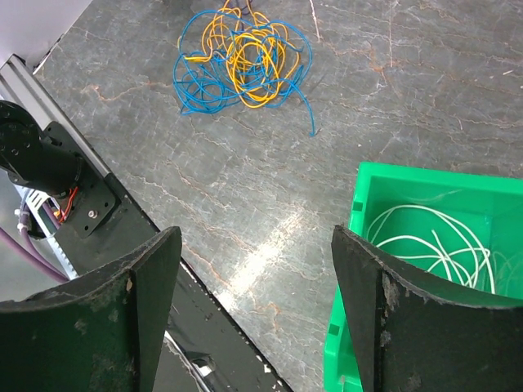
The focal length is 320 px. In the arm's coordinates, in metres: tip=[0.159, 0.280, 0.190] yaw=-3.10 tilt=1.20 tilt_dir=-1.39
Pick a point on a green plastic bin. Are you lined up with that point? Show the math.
Green plastic bin: at (487, 203)
Going straight down, the gripper lands at: (318, 264)
Error right in the image ~ 0.136 m
Error up in the image ~ 0.034 m
Image right, in the arm's axes = (cos(yaw), sin(yaw)) = (cos(-3.10), sin(-3.10)) = (-0.999, -0.042)
Image up, in the arm's axes = (-sin(yaw), cos(yaw)) = (0.042, -0.999)
Move = error right * image right + error up * image up = 0.136 * (-0.999, -0.042) + 0.034 * (0.042, -0.999) = (-0.134, -0.040) m
New position = tip + move = (0.159, 0.280) + (-0.134, -0.040) = (0.025, 0.240) m
Length of the move = sqrt((-0.134)**2 + (-0.040)**2) = 0.140 m
Lined up (within 0.02 m)? 0.140 >= 0.02, so no
